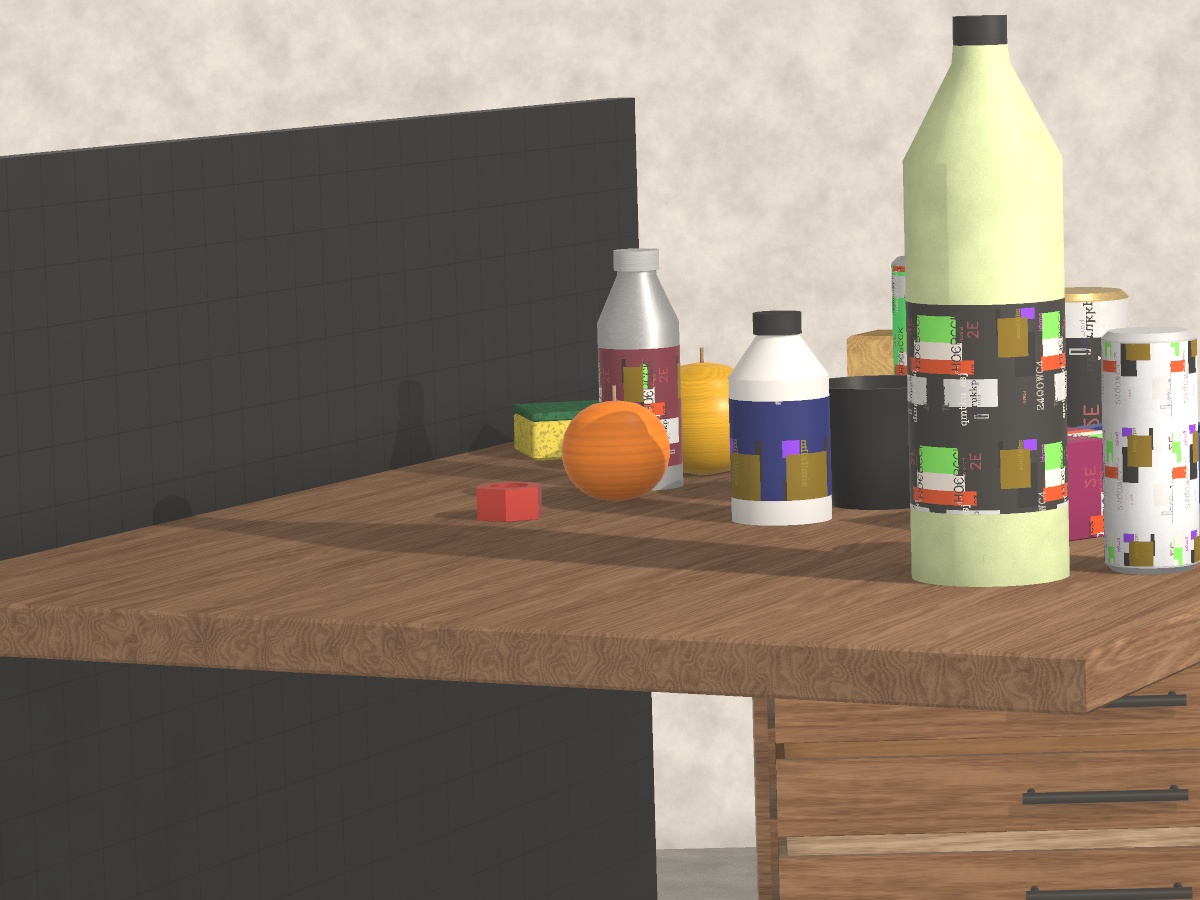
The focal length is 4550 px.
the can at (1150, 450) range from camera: 8.2 feet
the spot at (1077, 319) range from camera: 9.7 feet
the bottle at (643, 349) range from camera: 9.7 feet
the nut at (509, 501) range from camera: 9.3 feet
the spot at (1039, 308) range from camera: 8.2 feet
